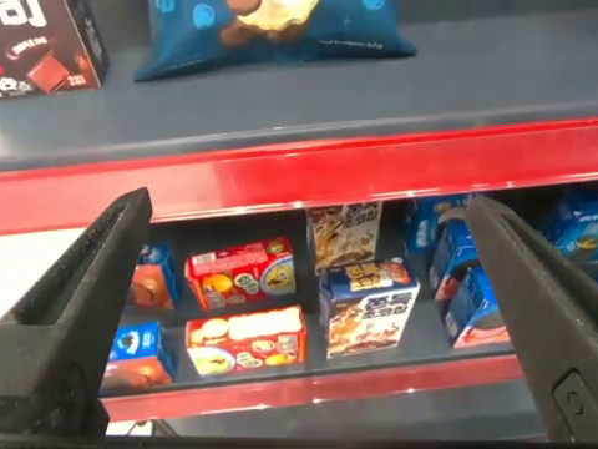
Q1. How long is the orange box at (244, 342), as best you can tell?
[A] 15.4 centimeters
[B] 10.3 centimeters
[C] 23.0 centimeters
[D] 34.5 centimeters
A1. [A] 15.4 centimeters

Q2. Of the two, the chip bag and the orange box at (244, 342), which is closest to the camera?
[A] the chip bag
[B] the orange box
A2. [A] the chip bag

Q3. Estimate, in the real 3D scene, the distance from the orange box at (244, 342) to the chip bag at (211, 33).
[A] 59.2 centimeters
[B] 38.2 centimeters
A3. [B] 38.2 centimeters

